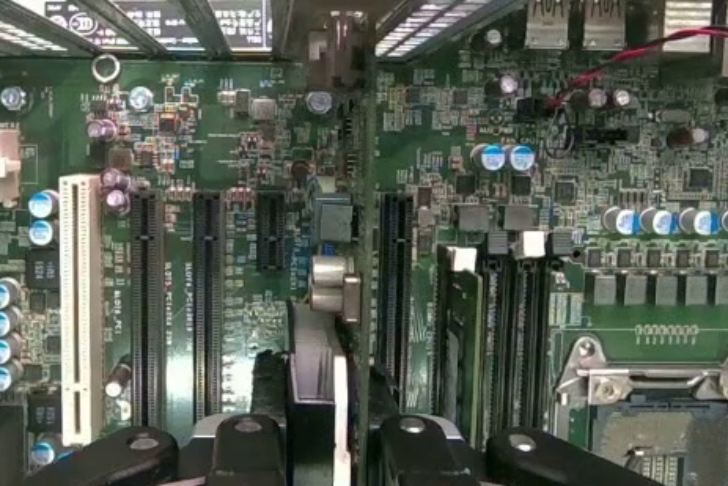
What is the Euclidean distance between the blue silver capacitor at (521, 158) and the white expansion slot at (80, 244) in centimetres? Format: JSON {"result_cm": 14.1}
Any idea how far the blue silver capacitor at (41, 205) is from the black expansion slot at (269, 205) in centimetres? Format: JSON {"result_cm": 7.3}
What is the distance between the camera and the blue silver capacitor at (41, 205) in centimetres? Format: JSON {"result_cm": 19.7}
